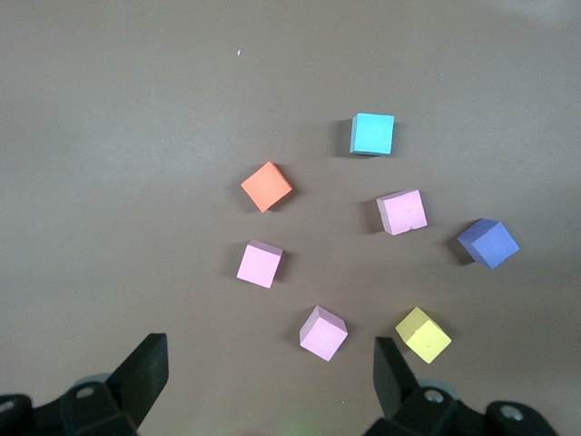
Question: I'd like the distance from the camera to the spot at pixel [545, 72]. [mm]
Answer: 612 mm, roughly.

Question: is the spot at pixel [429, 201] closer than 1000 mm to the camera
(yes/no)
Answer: Yes.

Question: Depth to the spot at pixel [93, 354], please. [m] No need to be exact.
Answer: Somewhere near 0.69 m.

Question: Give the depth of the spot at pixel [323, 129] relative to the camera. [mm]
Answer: 630 mm or so.

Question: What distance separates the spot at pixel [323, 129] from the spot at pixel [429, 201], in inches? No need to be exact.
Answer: That's roughly 9 in.

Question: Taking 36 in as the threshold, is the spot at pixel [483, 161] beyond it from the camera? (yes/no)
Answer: No.

